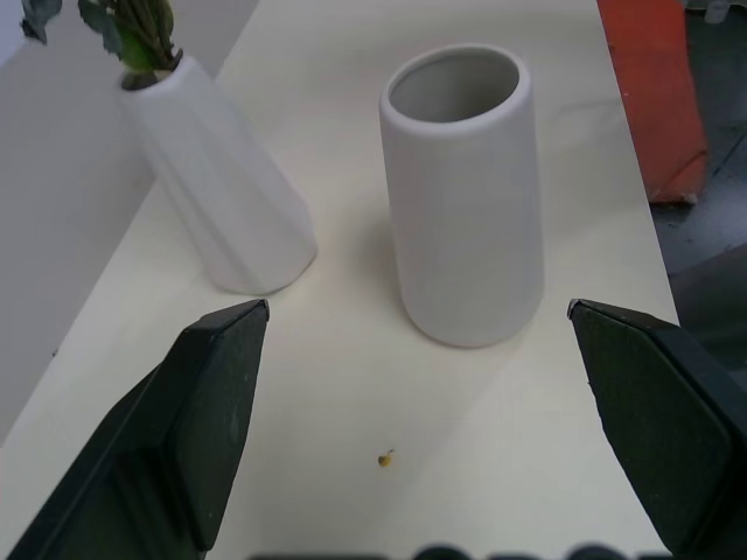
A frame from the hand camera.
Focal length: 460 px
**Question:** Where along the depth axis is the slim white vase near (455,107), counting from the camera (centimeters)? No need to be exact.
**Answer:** Approximately 20 centimeters

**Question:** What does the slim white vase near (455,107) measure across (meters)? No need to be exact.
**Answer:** Approximately 0.06 meters

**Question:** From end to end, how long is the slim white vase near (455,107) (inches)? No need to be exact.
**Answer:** Approximately 6 inches

